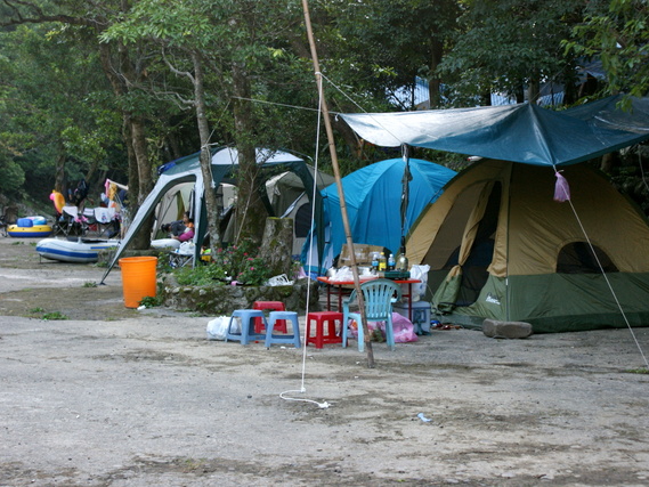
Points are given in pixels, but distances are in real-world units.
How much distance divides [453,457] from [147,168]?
15516mm

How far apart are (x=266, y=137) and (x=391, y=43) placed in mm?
6630

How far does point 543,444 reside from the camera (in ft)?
16.2

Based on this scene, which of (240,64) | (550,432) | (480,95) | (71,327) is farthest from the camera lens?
(480,95)

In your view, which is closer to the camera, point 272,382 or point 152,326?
point 272,382

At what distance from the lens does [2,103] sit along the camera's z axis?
34570 mm

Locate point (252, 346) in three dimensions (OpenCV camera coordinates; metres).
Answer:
(-0.80, 1.14, 8.92)

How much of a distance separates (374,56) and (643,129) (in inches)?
402

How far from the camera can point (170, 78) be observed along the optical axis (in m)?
22.4

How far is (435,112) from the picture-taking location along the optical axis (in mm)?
11047

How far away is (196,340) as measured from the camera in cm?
921

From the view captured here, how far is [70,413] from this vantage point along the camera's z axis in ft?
18.6

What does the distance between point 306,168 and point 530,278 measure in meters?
6.05

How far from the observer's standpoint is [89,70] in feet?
87.7

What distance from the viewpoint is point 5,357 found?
7902 millimetres

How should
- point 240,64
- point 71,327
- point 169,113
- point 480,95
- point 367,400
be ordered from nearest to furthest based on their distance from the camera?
point 367,400 → point 71,327 → point 240,64 → point 480,95 → point 169,113

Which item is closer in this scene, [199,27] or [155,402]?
[155,402]

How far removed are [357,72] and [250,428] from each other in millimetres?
13458

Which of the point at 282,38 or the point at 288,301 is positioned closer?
the point at 288,301

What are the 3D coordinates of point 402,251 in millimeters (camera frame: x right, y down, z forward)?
(1015, 104, 10503)

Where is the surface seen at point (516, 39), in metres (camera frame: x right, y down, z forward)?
(3.17, -3.37, 13.27)

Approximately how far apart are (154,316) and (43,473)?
22.1ft

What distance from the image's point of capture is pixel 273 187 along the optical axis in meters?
17.9
